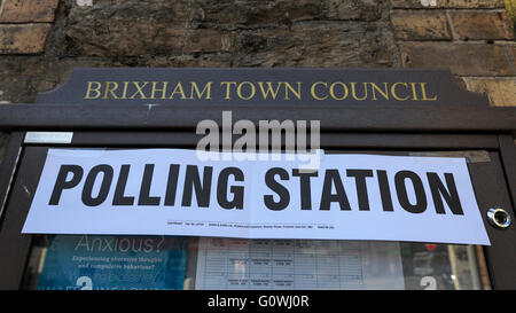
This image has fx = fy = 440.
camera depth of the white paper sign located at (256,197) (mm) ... 639
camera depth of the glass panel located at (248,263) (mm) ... 635
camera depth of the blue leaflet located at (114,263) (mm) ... 636
